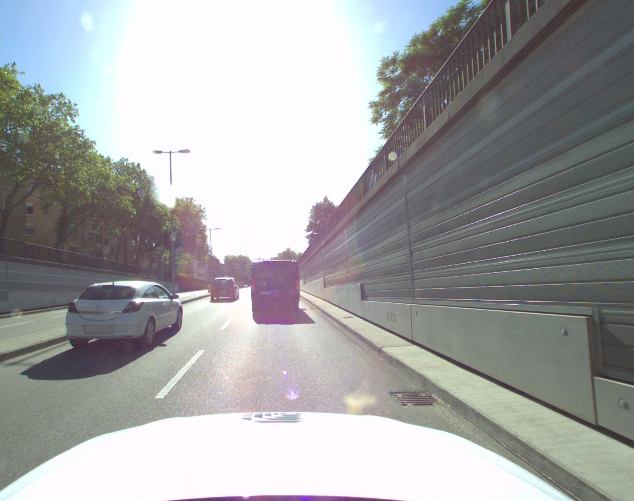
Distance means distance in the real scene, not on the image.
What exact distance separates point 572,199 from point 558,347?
1.35 meters

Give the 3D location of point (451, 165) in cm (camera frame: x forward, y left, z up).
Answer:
(586, -193, 123)

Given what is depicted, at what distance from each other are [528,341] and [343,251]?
10.0 m

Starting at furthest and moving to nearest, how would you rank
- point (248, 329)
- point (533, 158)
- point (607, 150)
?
point (248, 329)
point (533, 158)
point (607, 150)

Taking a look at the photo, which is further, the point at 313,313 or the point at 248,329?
the point at 313,313

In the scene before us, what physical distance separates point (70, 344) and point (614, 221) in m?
7.75

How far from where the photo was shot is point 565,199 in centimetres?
373

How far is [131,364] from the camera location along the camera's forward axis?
5.89 m

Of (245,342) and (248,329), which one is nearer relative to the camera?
(245,342)

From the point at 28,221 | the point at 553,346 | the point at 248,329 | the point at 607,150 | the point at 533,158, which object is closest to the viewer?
the point at 607,150

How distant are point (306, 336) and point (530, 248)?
5.81 m

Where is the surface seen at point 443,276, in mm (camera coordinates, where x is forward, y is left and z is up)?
(6145, -1960, -434)

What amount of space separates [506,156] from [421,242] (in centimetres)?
251

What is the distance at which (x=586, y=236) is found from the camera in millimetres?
3515

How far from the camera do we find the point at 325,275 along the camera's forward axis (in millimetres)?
19005

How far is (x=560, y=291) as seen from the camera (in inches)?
149

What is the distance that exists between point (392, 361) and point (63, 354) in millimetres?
6242

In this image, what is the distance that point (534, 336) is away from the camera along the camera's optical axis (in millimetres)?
4078

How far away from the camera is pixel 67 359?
6.13 m

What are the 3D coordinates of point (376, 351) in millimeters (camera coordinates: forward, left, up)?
(7366, -1129, -1988)

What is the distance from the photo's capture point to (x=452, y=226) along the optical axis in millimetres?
5809

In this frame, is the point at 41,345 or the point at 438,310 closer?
the point at 438,310

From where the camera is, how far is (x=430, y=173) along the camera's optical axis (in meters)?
6.48
